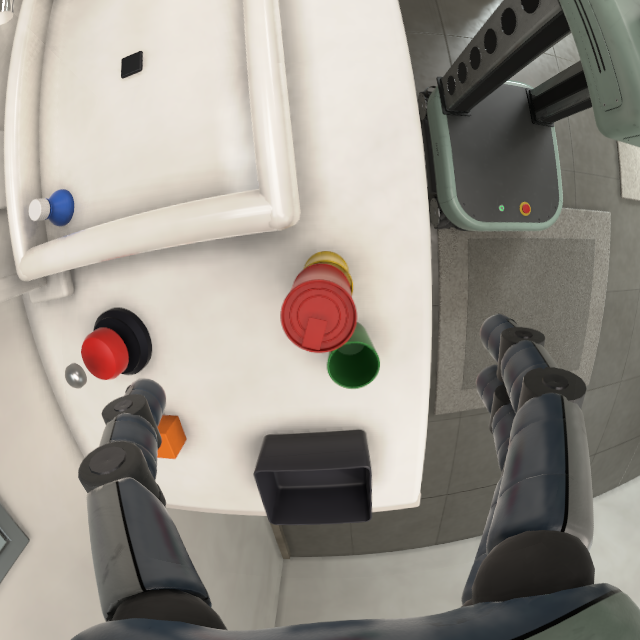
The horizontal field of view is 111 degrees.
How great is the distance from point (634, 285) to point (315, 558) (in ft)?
8.890

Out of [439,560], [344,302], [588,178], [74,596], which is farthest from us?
[439,560]

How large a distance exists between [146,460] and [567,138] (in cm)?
177.3

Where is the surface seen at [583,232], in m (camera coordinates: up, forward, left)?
(0.414, 1.167, -1.246)

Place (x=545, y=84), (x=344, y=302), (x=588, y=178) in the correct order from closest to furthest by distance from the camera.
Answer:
(x=344, y=302) → (x=545, y=84) → (x=588, y=178)

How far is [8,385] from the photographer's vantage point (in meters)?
0.354

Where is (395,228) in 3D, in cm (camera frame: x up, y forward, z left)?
(10.5, 36.0, -8.6)

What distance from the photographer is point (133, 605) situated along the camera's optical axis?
33mm

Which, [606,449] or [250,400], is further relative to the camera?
[606,449]

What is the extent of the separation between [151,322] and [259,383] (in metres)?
0.170

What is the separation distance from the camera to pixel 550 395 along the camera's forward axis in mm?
61

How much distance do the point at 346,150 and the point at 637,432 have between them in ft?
9.570

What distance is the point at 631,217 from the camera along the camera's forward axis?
1.132 m

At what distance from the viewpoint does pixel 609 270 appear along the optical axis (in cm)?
123.4

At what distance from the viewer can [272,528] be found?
1.763m

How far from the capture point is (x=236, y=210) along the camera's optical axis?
264 millimetres

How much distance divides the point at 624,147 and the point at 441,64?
1.080 meters

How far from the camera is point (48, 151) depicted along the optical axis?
0.931 feet

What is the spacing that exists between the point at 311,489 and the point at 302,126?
515 millimetres

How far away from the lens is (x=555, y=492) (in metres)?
0.037

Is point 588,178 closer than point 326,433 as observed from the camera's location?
No

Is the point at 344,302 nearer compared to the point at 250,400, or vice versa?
the point at 344,302

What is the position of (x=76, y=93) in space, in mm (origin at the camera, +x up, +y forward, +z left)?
(283, 261, 304)
